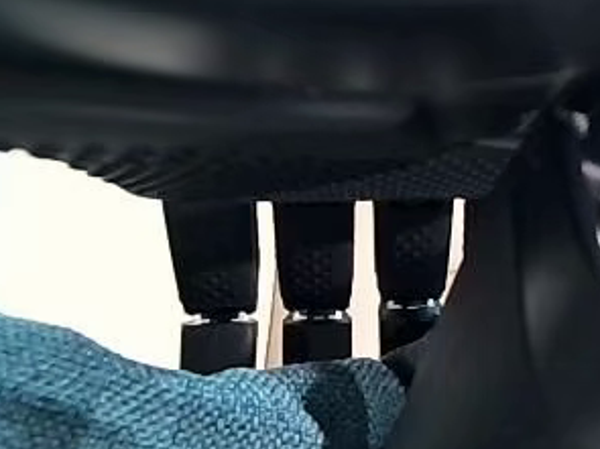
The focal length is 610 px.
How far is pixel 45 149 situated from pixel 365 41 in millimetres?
37

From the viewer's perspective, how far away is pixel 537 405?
6.0 centimetres

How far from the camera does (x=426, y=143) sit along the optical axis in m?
0.07

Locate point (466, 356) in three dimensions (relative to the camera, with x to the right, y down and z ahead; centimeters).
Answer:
(2.0, 1.6, 7.1)

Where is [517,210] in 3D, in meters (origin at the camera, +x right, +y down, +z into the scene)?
(0.024, -0.002, 0.066)

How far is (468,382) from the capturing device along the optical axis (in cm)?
7.0

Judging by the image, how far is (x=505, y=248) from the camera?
0.218 feet

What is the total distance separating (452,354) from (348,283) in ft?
0.24

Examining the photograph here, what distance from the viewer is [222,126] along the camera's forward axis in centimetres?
6.6

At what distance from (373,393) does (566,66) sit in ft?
0.18

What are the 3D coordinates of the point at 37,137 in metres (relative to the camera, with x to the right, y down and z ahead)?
(-0.026, -0.009, 0.068)

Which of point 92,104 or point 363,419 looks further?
point 363,419

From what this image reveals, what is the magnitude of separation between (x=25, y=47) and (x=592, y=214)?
0.05m

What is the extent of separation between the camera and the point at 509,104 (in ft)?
0.21

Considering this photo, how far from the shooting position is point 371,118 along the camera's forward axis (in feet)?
0.21

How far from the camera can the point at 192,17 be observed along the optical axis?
0.05 m

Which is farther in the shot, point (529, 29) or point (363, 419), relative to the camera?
point (363, 419)

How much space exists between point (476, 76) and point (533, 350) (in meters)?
0.03

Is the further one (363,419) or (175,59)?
(363,419)

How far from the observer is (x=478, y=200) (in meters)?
0.09

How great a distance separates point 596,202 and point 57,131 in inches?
2.19
